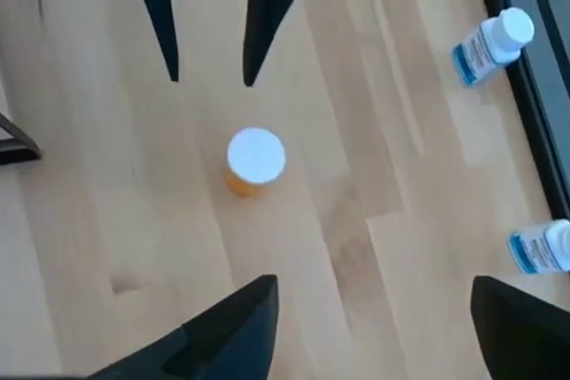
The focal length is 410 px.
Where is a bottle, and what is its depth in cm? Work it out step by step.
Position in the image: (256, 161)
Endpoints: (227, 162), (285, 162)
Size in pixels = 285 - 227 = 58 px
Real size: about 4.5 cm
Distance = focal length * real size / size in pixels = 410 * 4.5 / 58 = 31.8 cm
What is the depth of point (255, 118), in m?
0.395
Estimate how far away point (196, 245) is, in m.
0.359
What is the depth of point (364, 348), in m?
0.396
